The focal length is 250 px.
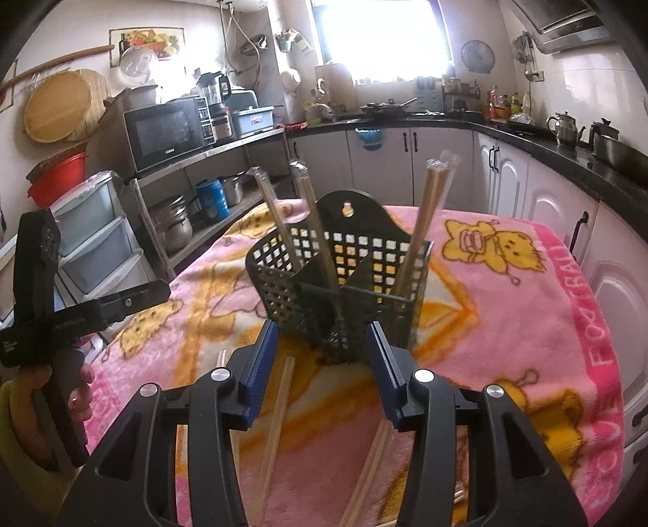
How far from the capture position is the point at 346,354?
0.259 m

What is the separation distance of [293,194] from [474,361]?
1.730 metres

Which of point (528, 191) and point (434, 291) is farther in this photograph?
point (528, 191)

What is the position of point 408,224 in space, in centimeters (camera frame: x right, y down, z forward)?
(17.8, -8.7, 48.9)

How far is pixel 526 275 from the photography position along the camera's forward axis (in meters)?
0.301

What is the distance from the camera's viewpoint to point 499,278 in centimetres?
31.2

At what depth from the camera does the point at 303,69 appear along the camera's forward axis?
164.9 centimetres

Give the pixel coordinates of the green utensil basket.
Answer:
(344, 280)

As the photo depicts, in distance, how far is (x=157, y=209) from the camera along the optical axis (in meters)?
0.851

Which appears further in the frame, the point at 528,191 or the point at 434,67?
the point at 434,67

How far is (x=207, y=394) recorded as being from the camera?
65 mm

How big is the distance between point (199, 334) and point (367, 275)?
257 millimetres

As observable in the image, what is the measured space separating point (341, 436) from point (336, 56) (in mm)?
2447

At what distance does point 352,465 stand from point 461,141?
63.83 inches

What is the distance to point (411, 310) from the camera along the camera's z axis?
175mm

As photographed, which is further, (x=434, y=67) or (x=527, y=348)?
(x=434, y=67)

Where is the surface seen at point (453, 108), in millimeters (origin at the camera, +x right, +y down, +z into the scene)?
(989, -1189, 1394)

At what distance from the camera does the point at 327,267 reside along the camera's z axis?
0.851 feet
